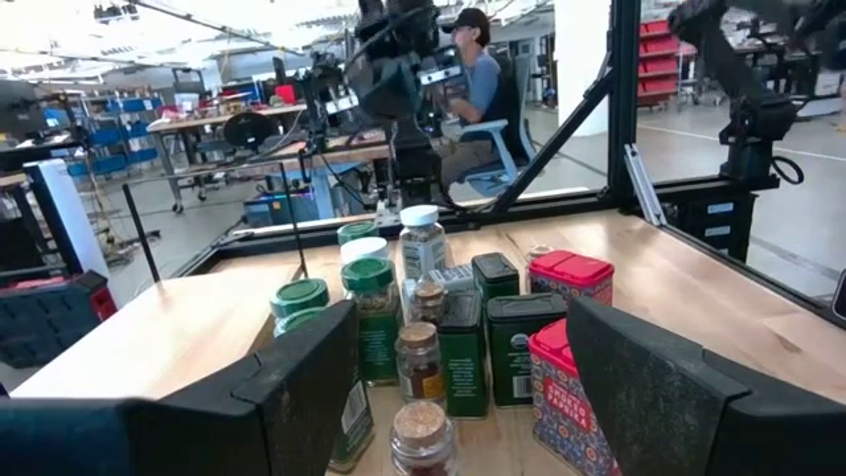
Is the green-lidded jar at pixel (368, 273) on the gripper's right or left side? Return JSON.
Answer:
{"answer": "left"}
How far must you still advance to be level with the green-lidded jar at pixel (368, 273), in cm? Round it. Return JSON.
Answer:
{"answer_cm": 23}
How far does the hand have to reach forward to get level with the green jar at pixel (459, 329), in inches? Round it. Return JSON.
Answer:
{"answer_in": 7}
